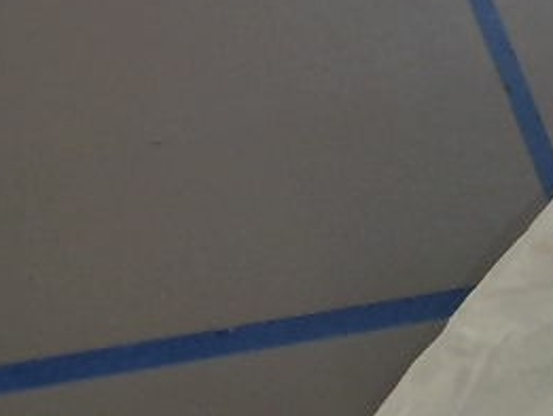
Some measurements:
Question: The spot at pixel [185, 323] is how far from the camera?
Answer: Approximately 33.1 centimeters.

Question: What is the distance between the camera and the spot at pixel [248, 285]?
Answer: Approximately 34.1 centimeters.

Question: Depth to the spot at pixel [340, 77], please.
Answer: Approximately 38.5 centimeters.

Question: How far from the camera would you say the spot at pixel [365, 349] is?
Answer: Approximately 33.7 centimeters.

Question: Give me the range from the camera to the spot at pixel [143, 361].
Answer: Approximately 32.3 centimeters.

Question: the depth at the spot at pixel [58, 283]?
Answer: Approximately 33.1 centimeters.

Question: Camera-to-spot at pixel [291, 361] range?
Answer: Approximately 33.1 centimeters.

